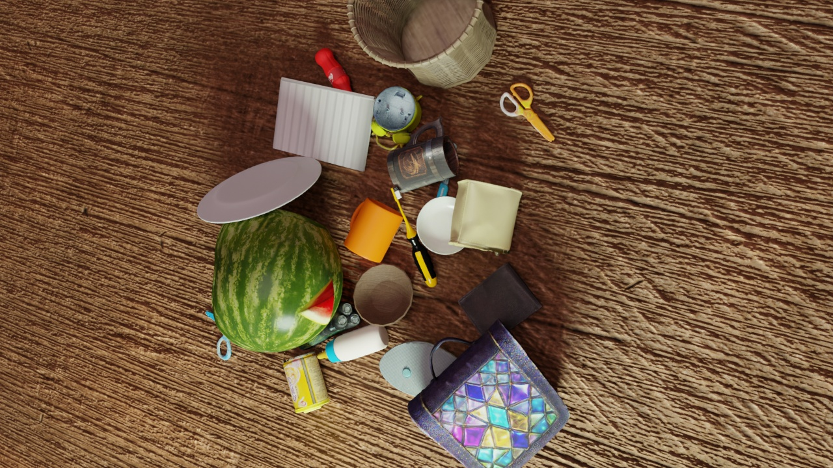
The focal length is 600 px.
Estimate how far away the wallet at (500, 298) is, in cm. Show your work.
Opposite edges: (472, 323), (525, 283)
Physical size across the view ≈ 11.6 cm
Size in the image = √((525 - 472)² + (323 - 283)²) = 66 px
Depth = focal length × physical size / size in the image = 600 × 11.6 / 66 = 105.5 cm
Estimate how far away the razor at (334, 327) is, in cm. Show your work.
Opposite edges: (347, 302), (303, 349)
Physical size across the view ≈ 12.3 cm
Size in the image = √((347 - 303)² + (349 - 302)²) = 64 px
Depth = focal length × physical size / size in the image = 600 × 12.3 / 64 = 115.3 cm
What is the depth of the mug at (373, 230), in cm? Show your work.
Opposite edges: (384, 204), (358, 255)
Physical size across the view ≈ 10.8 cm
Size in the image = √((384 - 358)² + (255 - 204)²) = 57 px
Depth = focal length × physical size / size in the image = 600 × 10.8 / 57 = 113.7 cm
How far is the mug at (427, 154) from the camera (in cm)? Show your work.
Opposite edges: (388, 172), (455, 146)
Physical size across the view ≈ 13.0 cm
Size in the image = √((455 - 388)² + (172 - 146)²) = 72 px
Depth = focal length × physical size / size in the image = 600 × 13.0 / 72 = 108.3 cm
